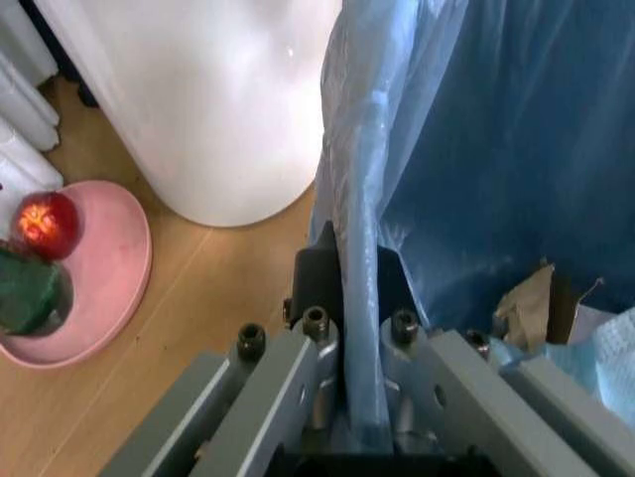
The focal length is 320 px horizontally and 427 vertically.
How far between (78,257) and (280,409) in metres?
0.519

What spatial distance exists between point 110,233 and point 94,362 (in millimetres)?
141

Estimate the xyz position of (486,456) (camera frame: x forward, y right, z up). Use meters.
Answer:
(0.064, 0.035, -0.033)

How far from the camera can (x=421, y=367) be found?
0.081m

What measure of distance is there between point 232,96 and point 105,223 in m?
0.297

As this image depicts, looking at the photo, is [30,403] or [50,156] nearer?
[30,403]

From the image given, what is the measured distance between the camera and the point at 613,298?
7.93 inches

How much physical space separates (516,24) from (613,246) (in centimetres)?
12.0

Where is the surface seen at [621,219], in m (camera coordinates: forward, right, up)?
(0.186, 0.182, 0.010)

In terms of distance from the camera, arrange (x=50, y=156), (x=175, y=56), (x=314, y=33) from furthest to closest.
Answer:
(x=50, y=156)
(x=314, y=33)
(x=175, y=56)

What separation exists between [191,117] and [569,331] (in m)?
0.347

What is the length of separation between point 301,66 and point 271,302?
0.243 m

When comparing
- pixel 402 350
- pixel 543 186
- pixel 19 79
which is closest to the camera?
pixel 402 350

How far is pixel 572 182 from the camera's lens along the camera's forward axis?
0.194 m

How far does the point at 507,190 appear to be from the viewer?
0.219 metres

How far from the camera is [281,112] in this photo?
0.359 meters

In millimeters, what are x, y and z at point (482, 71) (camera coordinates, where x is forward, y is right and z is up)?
(187, 100, 75)

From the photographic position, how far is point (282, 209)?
19.50 inches

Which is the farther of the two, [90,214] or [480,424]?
[90,214]

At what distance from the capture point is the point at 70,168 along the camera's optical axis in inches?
20.53

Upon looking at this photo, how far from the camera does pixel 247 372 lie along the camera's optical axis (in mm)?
88

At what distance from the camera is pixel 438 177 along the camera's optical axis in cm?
23.1

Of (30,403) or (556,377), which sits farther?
(30,403)
